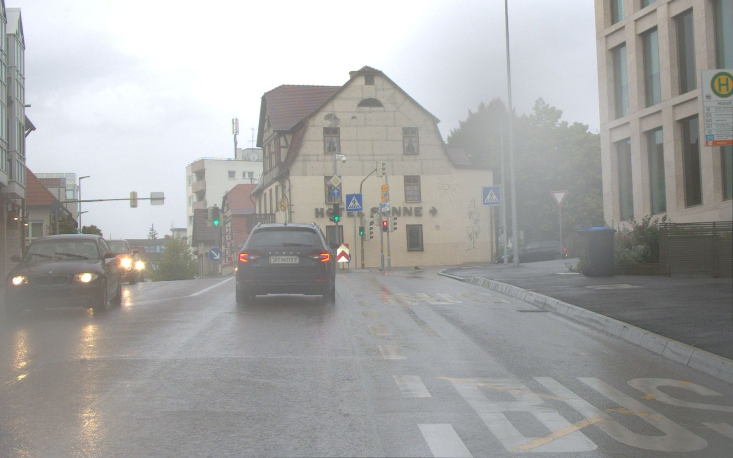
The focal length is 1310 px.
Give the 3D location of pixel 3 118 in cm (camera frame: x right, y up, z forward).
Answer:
(-1122, 327, 4066)

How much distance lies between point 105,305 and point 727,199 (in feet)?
88.0

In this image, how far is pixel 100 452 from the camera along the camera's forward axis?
27.5ft

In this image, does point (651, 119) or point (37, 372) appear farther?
point (651, 119)

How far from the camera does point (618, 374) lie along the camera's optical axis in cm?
1273

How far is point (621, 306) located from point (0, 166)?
2588 cm

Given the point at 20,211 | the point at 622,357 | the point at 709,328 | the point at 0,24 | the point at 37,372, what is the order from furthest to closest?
the point at 20,211
the point at 0,24
the point at 709,328
the point at 622,357
the point at 37,372

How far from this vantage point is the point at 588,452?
852cm

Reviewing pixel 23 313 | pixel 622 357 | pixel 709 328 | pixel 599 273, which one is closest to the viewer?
pixel 622 357

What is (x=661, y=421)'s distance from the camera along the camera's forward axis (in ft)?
32.5

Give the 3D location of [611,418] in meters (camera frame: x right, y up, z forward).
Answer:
(1.88, -1.46, 9.92)

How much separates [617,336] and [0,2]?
29.7 metres

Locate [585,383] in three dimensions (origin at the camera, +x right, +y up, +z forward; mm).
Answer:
(2036, -1453, 12029)

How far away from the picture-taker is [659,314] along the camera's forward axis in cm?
1755

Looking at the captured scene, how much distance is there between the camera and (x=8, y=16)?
1629 inches

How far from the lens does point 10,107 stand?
135 feet

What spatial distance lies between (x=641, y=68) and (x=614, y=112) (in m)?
2.93

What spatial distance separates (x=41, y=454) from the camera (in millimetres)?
8299

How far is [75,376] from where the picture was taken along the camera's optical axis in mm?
12666

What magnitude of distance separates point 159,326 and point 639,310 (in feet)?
22.4

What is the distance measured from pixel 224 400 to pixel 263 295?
11.6 meters

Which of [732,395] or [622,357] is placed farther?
[622,357]

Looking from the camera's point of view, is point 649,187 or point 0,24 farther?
point 649,187
